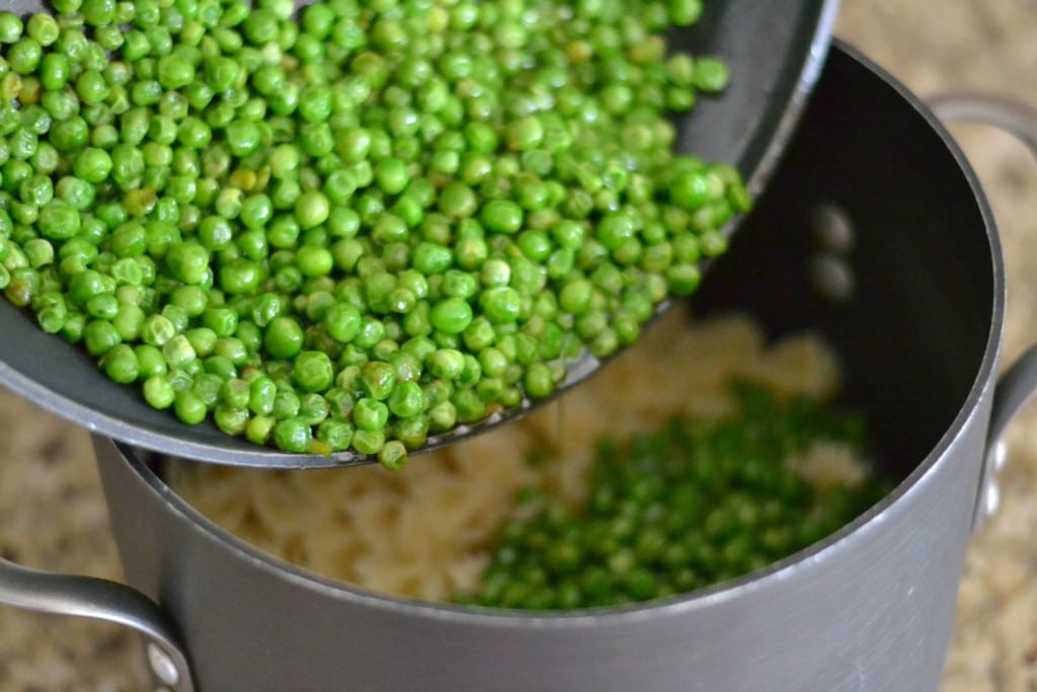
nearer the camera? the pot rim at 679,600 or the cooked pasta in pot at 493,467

the pot rim

